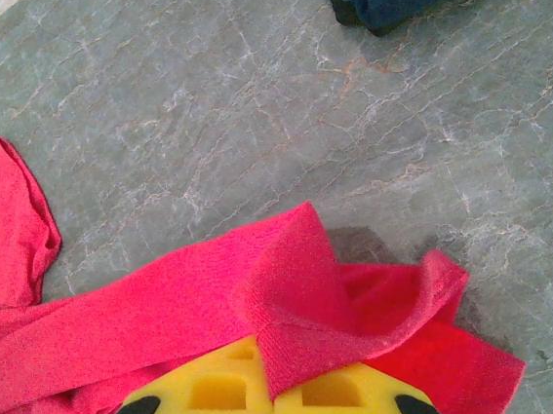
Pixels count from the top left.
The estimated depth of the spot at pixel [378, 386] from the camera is 0.066 m.
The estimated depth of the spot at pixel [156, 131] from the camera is 0.320 m.
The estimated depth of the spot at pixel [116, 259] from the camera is 0.321 m.
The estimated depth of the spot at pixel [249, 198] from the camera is 0.279 m.
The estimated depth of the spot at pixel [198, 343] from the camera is 0.267 m.
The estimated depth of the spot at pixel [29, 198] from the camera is 0.364 m.
